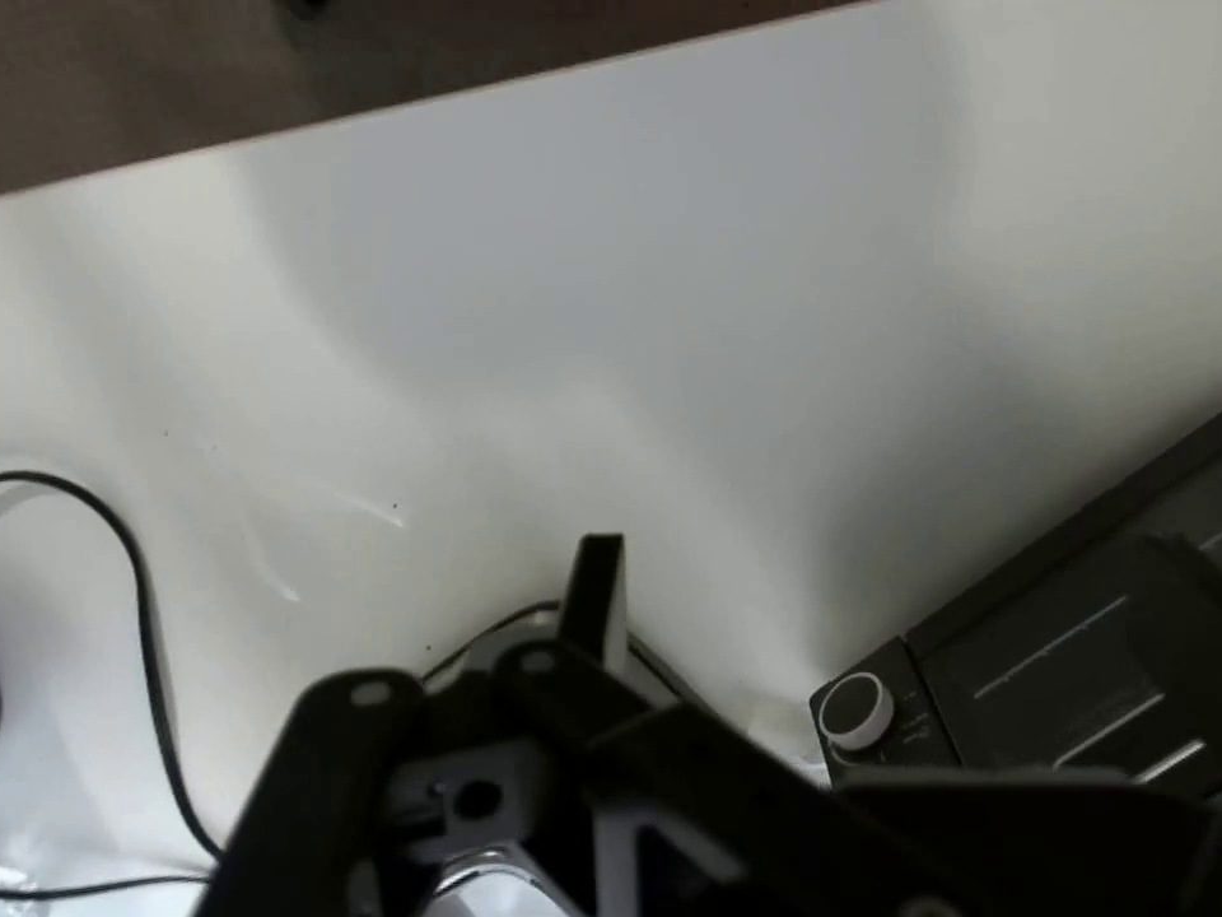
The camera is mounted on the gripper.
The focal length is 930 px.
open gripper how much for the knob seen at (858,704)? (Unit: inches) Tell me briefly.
To fit around the knob seen at (858,704), the fingers should spread 1.7in.
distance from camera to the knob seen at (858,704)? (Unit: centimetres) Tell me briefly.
The knob seen at (858,704) lies at roughly 51.4cm from the camera.
